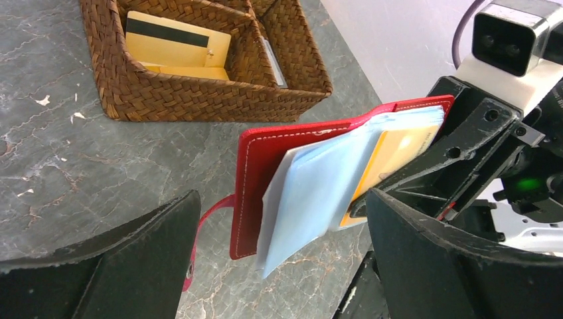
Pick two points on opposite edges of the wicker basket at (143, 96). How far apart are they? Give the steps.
Real span ≈ 26.9 cm
Opposite edges: (92, 60), (321, 60)
Span in the image = 321 − 92 = 229 px
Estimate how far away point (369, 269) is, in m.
0.43
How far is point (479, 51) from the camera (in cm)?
20.9
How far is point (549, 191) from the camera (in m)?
0.26
